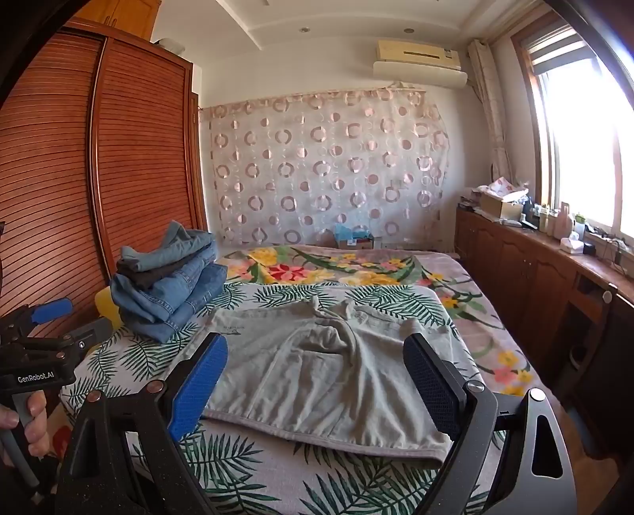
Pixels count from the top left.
which one is more distant pixel (x=435, y=187) or pixel (x=512, y=351)
Answer in a sentence.
It's pixel (x=435, y=187).
Quick check: how far is pixel (x=512, y=351) from pixel (x=187, y=342)? Tell me briefly.
About 34.9 in.
please estimate depth for pixel (x=439, y=347)
Answer in a sentence.
It's 11.6 in away.
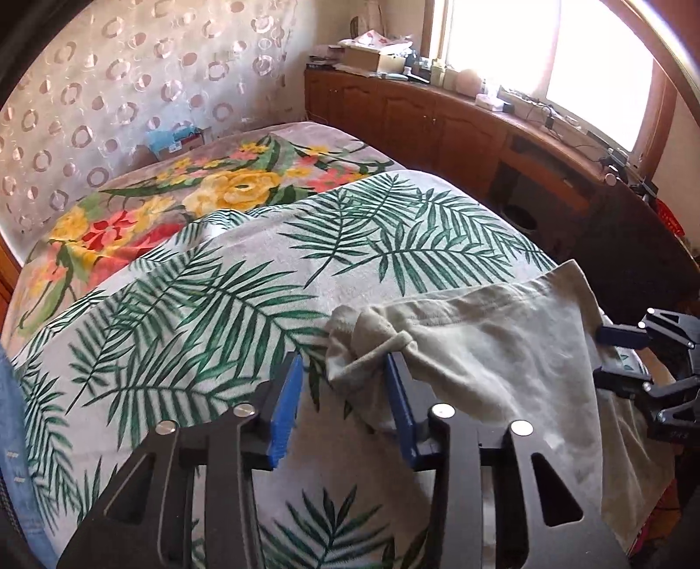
which one is more distant pixel (x=478, y=336) or pixel (x=180, y=262)
Answer in a sentence.
It's pixel (x=180, y=262).
Quick check: how far is pixel (x=478, y=336) from pixel (x=326, y=433)? Tell me briefly.
About 4.0 in.
please estimate depth for pixel (x=399, y=348)
Answer in a sentence.
It's 4.6 in away.
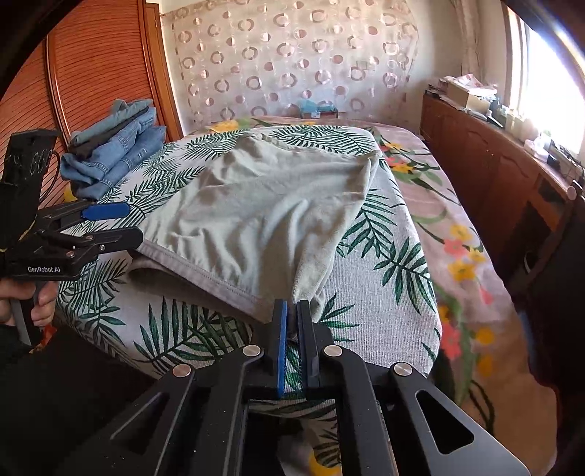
which one is more distant pixel (x=261, y=349) or pixel (x=387, y=313)
Answer in a sentence.
It's pixel (x=387, y=313).
Quick check: how far is pixel (x=144, y=337) from pixel (x=321, y=122)? Tell me briefly.
About 57.8 in.
please estimate depth for pixel (x=337, y=118)
Answer in a sentence.
It's 68.5 in away.
